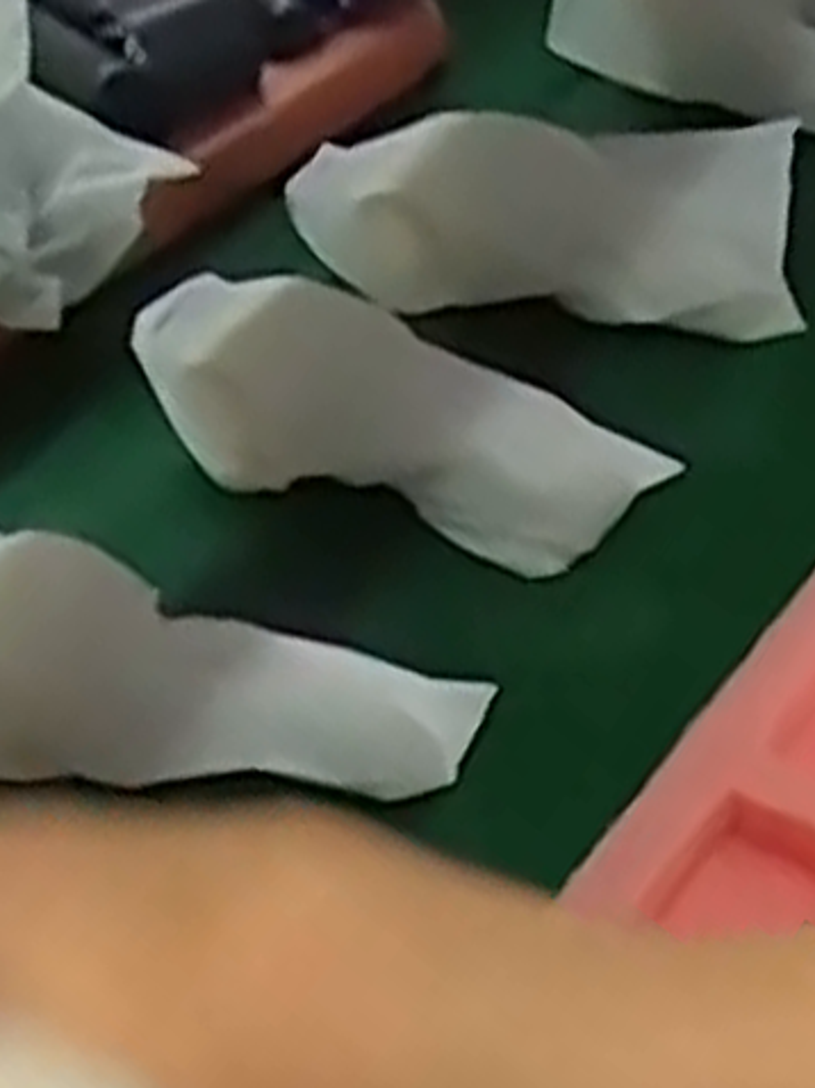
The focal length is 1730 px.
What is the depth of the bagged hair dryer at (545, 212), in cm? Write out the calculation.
Endpoints: (288, 212), (788, 228)
True size ≈ 18.8 cm
Apparent size = √((788 − 288)² + (228 − 212)²) = 500 px
Depth = focal length × true size ÷ apparent size = 1730 × 18.8 ÷ 500 = 65.0 cm
